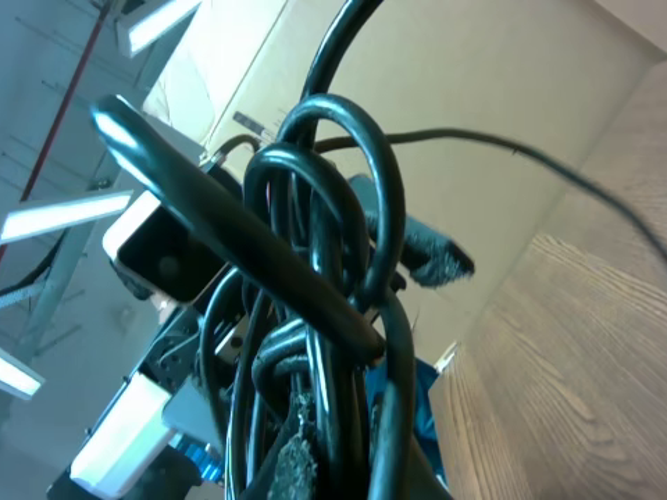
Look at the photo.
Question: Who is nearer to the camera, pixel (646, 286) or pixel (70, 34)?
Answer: I'd say pixel (646, 286).

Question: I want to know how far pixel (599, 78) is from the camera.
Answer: Roughly 0.86 metres.

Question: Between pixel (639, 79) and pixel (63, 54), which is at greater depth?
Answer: The farther one is pixel (63, 54).

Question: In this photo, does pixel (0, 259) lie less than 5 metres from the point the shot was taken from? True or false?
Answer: true

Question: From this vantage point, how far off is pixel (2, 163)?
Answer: Looks like 3.32 metres.

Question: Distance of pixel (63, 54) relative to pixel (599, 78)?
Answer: ~3.45 metres

